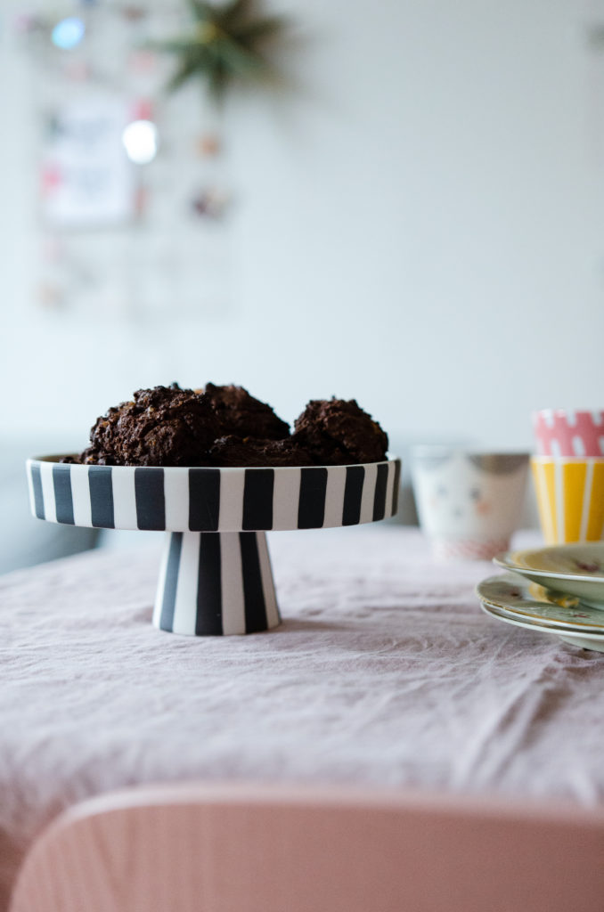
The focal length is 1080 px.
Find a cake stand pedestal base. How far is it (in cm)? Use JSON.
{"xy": [216, 584], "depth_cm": 64.3}
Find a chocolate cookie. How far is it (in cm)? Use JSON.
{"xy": [154, 429], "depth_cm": 60.9}
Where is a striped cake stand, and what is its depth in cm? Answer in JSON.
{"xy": [213, 525], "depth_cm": 58.1}
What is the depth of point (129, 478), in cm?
57.9
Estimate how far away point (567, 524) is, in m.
0.814
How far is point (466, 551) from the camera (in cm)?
87.8
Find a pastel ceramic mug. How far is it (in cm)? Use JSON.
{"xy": [468, 499], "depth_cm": 86.3}
